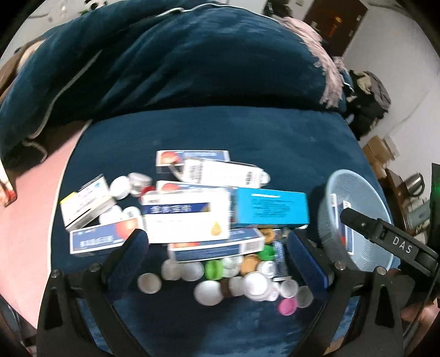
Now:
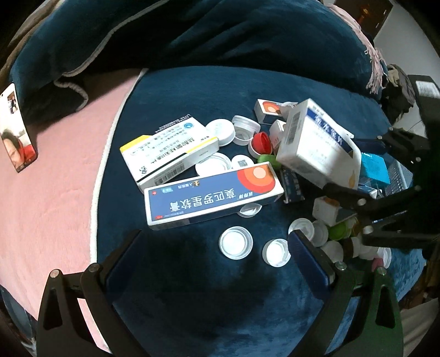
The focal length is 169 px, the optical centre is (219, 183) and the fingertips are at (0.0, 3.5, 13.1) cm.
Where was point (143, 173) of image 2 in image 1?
[69, 221]
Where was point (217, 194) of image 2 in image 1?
[103, 238]
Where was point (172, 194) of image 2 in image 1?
[82, 236]
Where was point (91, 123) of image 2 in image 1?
[47, 176]
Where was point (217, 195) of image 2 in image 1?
[103, 239]
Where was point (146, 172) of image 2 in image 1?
[70, 221]
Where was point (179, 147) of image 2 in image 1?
[88, 203]
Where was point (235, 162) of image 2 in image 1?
[124, 213]
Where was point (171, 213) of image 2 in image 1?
[81, 247]
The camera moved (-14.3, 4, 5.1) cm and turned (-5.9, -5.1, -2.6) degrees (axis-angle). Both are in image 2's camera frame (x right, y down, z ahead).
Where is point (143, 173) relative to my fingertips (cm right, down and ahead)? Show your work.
Same point in image 1: (69, 221)
Lens distortion: too large to triangulate
Depth by eye: about 15.6 cm
Right of the camera: about -7.5 cm
Down from the camera: about -1.0 cm
Offset = (right, down, depth) - fingertips = (-7.5, -1.0, 15.6) - (0.0, 3.5, 13.1) = (-7.5, -4.5, 2.5) cm
Is that point where the fingertips would close? no
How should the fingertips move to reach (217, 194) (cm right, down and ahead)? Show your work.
Same point in image 1: (103, 238)
Lens distortion: too large to triangulate
Depth by eye: about 15.0 cm
Right of the camera = (x - centre x) * depth / focal length = (217 - 219) * 15.0 / 169 = -0.2 cm
Down from the camera = (y - centre y) * depth / focal length = (194 - 183) * 15.0 / 169 = 1.0 cm
Offset = (right, down, depth) - fingertips = (-0.2, 1.0, 15.0) - (0.0, 3.5, 13.1) = (-0.2, -2.5, 1.9) cm
Is that point where the fingertips would close? no
